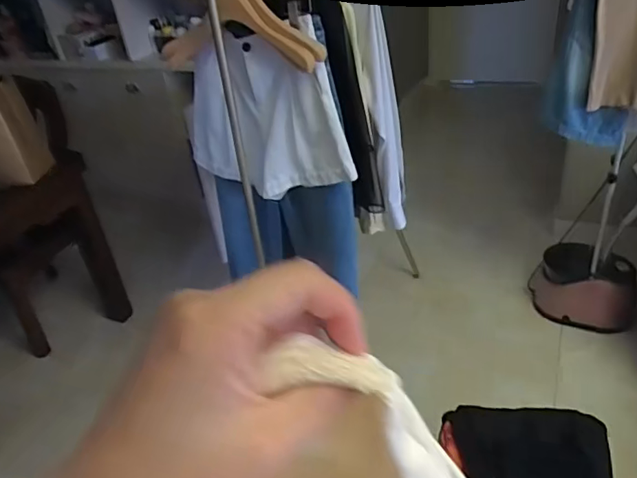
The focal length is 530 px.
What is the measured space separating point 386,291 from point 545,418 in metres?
1.486

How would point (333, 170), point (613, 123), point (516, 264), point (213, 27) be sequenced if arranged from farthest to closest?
point (516, 264) > point (613, 123) > point (333, 170) > point (213, 27)

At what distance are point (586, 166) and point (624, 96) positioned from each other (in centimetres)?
74.0

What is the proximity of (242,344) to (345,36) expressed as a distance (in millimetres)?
1146

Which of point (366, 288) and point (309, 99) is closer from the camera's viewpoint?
point (309, 99)

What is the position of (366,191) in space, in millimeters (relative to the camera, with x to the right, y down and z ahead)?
(127, -125, 1389)

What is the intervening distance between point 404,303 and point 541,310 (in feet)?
2.284

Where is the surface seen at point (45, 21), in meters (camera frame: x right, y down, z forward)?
(-1.181, -0.940, 2.301)

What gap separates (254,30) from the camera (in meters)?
1.103

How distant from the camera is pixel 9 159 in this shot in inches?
63.62

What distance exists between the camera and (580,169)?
207.0 centimetres

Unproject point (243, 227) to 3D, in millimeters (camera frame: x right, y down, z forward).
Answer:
(-205, -31, 1449)

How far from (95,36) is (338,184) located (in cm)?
170.0

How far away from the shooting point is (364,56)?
1.248 metres

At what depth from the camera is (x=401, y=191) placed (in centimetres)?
141.4

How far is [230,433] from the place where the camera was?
0.169 m

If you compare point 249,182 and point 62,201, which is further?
point 62,201

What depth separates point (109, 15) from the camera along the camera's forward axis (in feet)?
8.007

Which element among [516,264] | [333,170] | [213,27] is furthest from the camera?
[516,264]

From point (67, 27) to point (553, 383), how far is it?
7.993ft

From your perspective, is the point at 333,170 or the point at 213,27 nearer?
the point at 213,27

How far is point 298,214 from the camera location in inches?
57.86

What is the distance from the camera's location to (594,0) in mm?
1291
